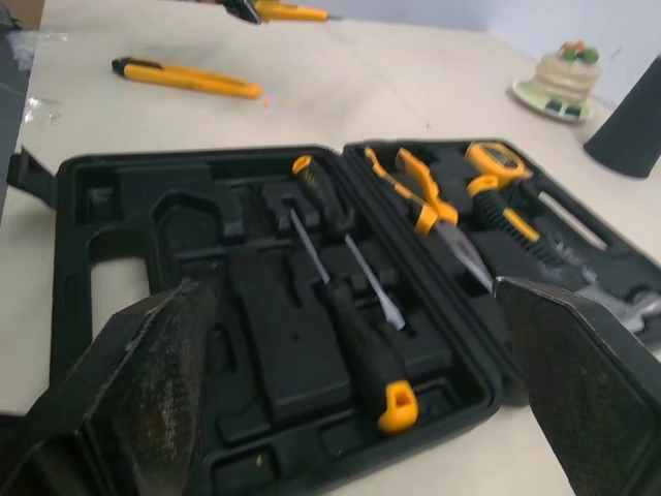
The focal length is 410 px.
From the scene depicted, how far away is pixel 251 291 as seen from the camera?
0.695 ft

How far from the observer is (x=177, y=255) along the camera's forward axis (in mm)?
224

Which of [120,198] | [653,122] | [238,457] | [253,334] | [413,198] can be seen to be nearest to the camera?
[238,457]

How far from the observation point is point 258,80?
44.4 cm

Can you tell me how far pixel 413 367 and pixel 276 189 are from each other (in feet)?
0.492

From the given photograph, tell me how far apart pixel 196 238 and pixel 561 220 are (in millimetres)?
272

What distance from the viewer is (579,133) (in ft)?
1.736

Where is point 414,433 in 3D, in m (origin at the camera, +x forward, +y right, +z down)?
(0.169, 0.036, 0.077)

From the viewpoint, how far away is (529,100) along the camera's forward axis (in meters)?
0.556

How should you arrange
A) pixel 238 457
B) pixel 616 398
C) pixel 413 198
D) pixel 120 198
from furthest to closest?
pixel 413 198 → pixel 120 198 → pixel 238 457 → pixel 616 398

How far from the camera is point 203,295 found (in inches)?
3.83

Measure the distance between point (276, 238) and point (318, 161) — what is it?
0.088 metres

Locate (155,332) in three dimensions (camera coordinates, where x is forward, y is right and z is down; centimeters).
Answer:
(6.7, -2.9, 1.4)

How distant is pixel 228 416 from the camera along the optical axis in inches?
6.58

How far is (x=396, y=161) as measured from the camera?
0.344 m

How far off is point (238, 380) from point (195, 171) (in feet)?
0.504

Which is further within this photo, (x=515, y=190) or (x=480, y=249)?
(x=515, y=190)

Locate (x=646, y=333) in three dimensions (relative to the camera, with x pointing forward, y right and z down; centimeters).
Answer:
(23.9, 19.0, 5.0)

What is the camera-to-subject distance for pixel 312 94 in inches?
17.46

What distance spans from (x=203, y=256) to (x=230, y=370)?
73mm

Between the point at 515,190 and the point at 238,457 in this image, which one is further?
the point at 515,190

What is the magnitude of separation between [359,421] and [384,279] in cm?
8.5

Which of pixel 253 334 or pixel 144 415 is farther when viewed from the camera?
pixel 253 334
